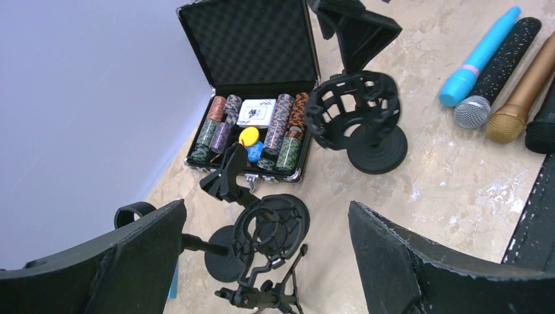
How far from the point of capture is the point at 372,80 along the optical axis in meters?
0.33

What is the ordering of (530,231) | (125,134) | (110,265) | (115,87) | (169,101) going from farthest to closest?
1. (169,101)
2. (125,134)
3. (115,87)
4. (530,231)
5. (110,265)

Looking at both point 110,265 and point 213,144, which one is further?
point 213,144

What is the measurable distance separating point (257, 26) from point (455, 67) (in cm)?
40.1

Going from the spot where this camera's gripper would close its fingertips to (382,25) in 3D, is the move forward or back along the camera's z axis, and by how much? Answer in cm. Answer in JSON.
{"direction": "forward", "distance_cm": 14.1}

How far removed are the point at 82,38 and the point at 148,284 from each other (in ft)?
2.00

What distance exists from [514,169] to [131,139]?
76.3 cm

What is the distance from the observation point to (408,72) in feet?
1.90

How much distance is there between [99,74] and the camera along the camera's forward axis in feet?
1.89

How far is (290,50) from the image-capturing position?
1.925ft

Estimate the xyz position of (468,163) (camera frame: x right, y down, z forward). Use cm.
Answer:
(31.0, 0.7, 46.3)

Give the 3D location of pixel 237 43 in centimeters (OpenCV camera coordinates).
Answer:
(-9.8, -25.9, 62.6)

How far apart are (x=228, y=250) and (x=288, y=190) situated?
17.0 centimetres

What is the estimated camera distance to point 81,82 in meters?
0.56

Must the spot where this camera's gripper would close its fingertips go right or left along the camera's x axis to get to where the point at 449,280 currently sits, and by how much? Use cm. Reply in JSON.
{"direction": "right", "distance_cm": 4.5}

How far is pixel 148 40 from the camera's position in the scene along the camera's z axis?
0.62 metres

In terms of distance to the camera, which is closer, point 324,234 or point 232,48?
point 324,234

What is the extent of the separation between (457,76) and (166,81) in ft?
2.05

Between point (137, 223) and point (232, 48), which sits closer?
point (137, 223)

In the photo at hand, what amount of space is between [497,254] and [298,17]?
508 millimetres

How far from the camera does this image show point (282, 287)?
41.5 centimetres

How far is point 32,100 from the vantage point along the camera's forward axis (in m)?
0.51

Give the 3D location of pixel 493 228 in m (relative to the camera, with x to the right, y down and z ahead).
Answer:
(0.314, 0.103, 0.414)

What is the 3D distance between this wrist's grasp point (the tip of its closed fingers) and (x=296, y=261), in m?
0.36

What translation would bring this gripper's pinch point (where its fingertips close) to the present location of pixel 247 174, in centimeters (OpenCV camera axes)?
(-6.5, 0.8, 44.2)

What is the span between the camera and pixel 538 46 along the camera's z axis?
0.50 m

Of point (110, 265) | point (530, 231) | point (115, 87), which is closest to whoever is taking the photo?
point (110, 265)
